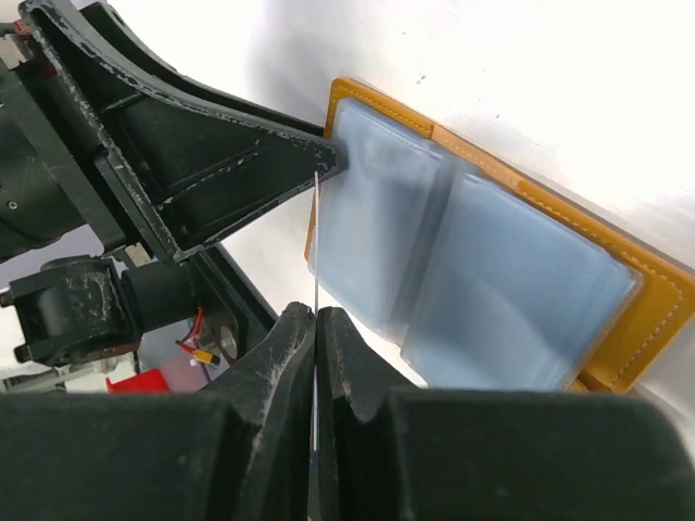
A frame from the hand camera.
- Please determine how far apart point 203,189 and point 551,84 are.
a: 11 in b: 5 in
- b: 5 in
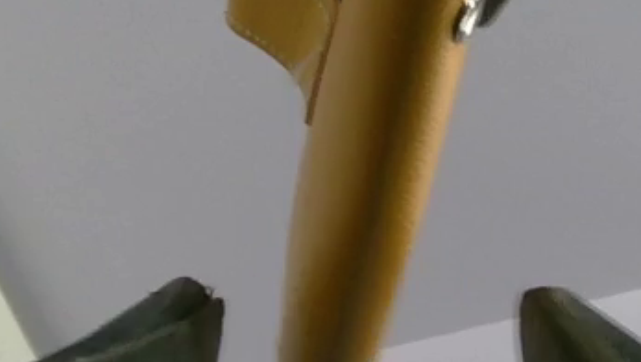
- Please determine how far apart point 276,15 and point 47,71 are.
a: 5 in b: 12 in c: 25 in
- c: 25 in
